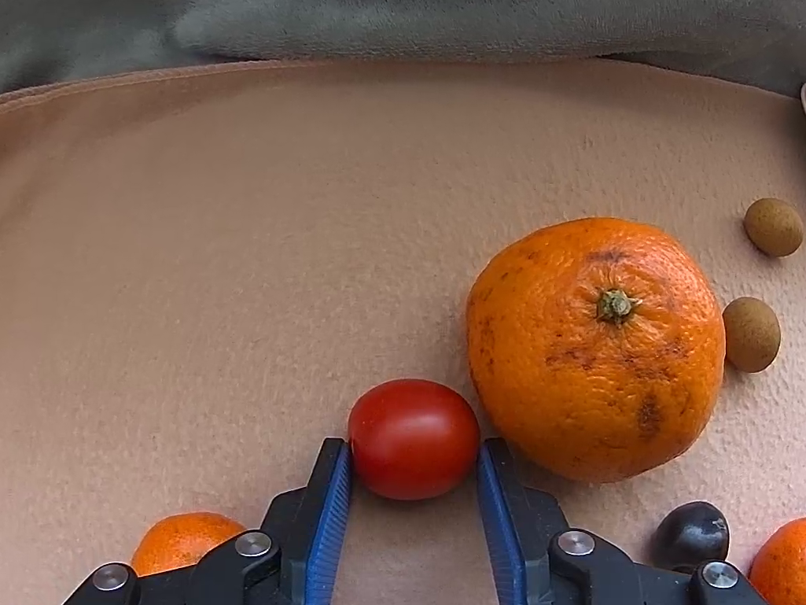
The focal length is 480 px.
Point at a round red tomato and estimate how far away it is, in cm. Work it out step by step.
Position in the image: (413, 431)
Endpoints: (349, 439), (479, 439)
Span in pixels = 479 - 349 = 130 px
True span ≈ 3.1 cm
Depth = focal length * true span / span in pixels = 480 * 3.1 / 130 = 11.4 cm
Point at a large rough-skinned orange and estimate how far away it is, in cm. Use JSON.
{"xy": [596, 332], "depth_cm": 9.8}
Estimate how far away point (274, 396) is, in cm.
12.9
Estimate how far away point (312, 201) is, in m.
0.154
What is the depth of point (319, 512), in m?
0.087
